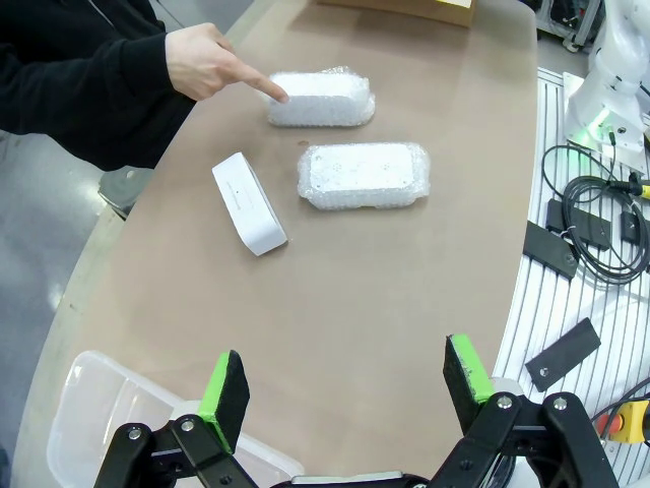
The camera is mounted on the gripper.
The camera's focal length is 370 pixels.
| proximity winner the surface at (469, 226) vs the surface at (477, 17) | The surface at (469, 226) |
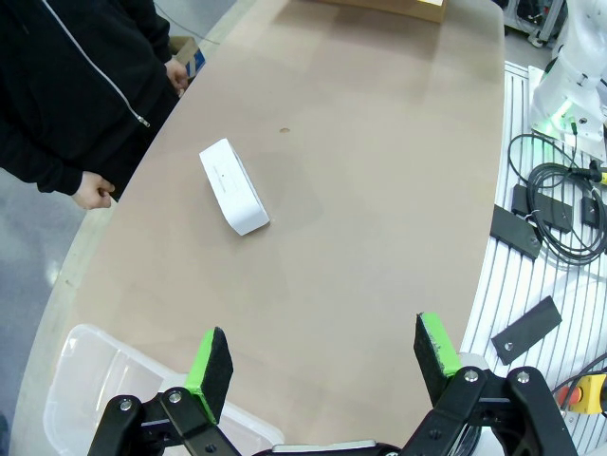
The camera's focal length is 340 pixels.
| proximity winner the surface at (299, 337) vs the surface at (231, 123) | The surface at (299, 337) |
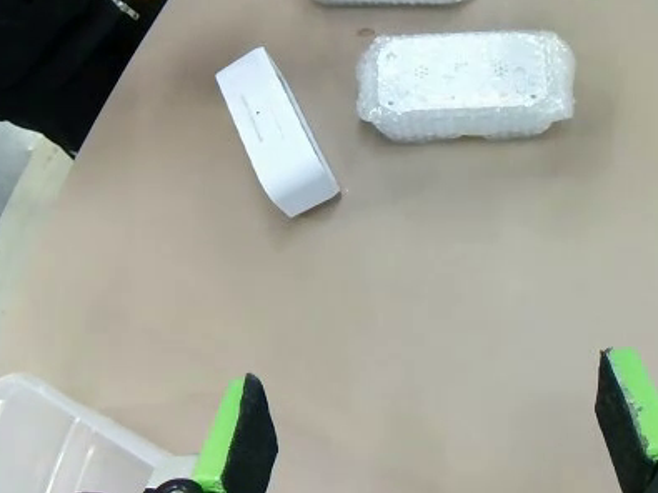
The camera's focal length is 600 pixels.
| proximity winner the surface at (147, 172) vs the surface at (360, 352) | The surface at (360, 352) |
